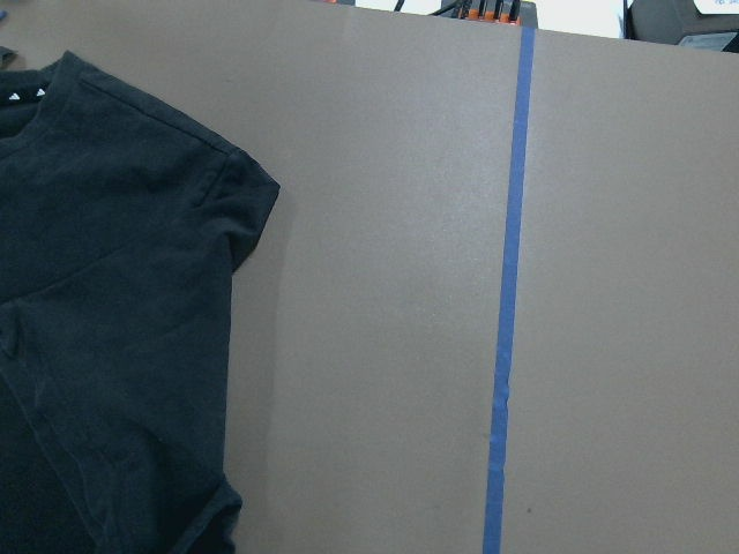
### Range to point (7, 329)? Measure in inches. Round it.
About 13 in

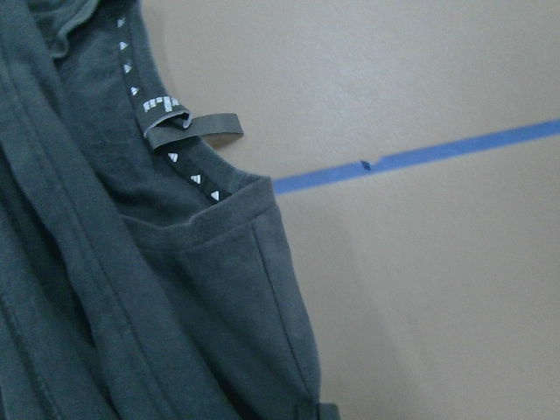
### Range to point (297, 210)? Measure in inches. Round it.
About 9 in

